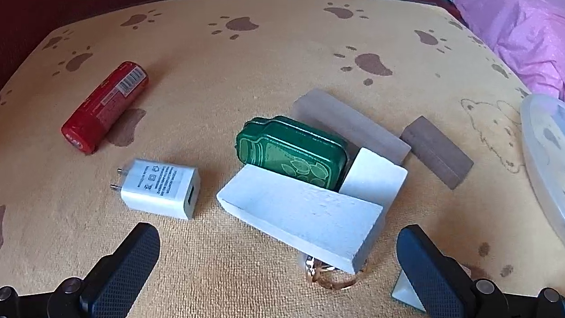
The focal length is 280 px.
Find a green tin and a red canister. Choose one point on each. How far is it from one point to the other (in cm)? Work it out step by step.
Green tin: pixel (282, 145), depth ≈ 15.1 cm
Red canister: pixel (100, 110), depth ≈ 19.0 cm
Difference across the image ≈ 14.5 cm
Depth difference = 19.0 − 15.1 = 3.9 cm
Total distance = √(difference across the image² + depth difference²) = √(14.5² + 3.9²) = 15.0 cm
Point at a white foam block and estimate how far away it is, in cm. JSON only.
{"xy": [328, 225], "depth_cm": 11.8}
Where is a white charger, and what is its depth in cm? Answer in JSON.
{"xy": [153, 187], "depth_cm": 15.2}
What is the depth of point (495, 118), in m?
0.236
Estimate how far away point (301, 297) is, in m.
0.134
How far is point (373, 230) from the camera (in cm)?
11.2
